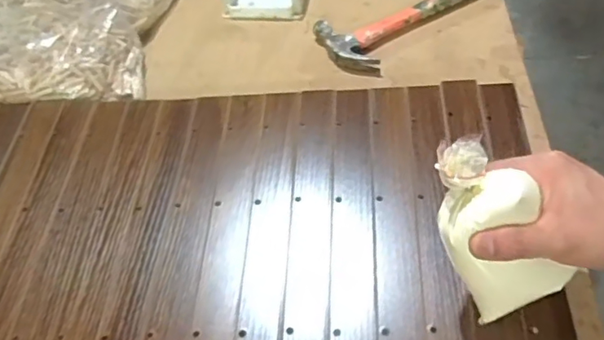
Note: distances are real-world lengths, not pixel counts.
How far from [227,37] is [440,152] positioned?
1.373 ft

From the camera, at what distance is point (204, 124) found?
0.597 meters

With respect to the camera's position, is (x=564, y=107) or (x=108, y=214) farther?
(x=564, y=107)

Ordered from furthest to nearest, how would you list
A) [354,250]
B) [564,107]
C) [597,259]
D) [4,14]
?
[564,107] > [4,14] > [354,250] > [597,259]

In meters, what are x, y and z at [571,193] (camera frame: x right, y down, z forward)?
(0.184, 0.016, 0.360)

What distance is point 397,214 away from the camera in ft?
1.657

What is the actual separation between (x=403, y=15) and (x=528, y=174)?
354mm

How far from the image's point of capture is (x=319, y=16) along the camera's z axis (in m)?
0.715

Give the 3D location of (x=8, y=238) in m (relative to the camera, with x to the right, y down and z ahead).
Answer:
(-0.280, 0.065, 0.540)

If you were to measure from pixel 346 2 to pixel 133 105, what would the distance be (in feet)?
1.015

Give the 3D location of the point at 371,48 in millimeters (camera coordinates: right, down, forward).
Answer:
(87, -152, 670)

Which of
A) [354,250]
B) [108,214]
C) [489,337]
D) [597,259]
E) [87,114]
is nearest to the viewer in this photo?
[597,259]

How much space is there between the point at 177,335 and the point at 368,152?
0.813ft

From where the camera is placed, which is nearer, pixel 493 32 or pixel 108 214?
pixel 108 214

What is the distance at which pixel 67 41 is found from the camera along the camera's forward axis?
690 mm

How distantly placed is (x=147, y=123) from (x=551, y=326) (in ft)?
1.468

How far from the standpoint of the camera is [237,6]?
722 millimetres

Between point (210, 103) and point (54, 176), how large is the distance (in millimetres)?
176

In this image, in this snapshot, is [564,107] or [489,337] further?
[564,107]

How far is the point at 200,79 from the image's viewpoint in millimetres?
679

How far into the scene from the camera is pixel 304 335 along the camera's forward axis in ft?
1.499

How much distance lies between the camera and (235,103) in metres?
0.603

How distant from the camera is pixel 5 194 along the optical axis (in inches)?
22.44
